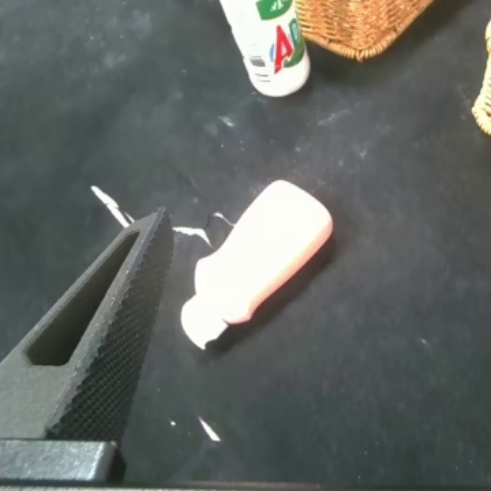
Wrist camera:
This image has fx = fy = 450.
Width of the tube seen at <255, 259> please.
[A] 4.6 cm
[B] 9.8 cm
A
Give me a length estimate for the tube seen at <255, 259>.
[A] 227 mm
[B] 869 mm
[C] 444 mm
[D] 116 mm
D
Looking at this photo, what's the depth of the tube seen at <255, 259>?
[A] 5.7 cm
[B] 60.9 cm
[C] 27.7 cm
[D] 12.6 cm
C
